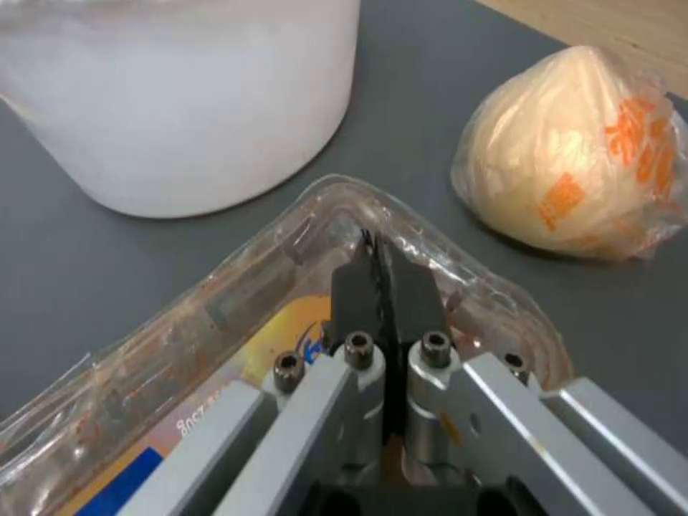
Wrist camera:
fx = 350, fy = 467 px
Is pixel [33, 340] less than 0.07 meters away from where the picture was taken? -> No
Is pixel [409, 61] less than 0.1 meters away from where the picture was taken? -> No
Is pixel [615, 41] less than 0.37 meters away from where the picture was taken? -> Yes
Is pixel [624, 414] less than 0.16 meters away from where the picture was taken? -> Yes
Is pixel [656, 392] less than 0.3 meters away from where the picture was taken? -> Yes
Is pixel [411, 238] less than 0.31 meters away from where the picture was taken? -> Yes
